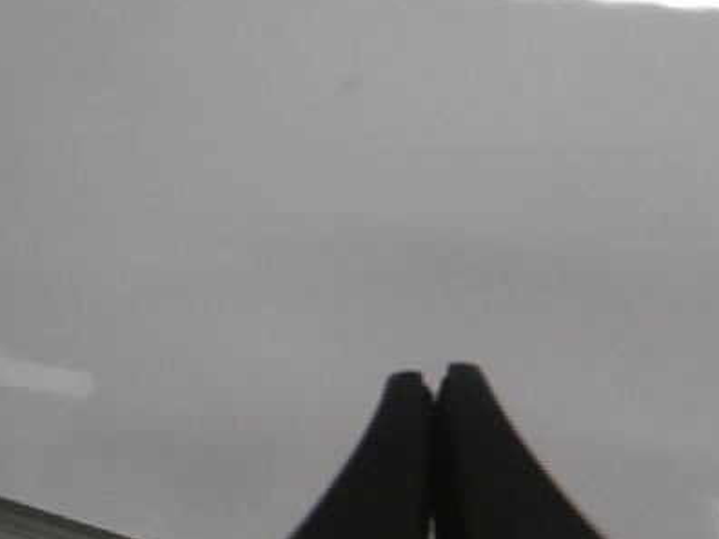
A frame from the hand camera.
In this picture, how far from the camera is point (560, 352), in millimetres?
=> 250 millimetres.
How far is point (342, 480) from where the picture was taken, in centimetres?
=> 8.9 centimetres.
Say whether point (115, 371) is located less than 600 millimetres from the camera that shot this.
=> Yes.
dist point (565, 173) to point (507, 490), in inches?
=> 7.2 inches.
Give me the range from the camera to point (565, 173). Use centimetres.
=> 25.4 centimetres.
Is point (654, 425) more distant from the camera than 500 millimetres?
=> No.
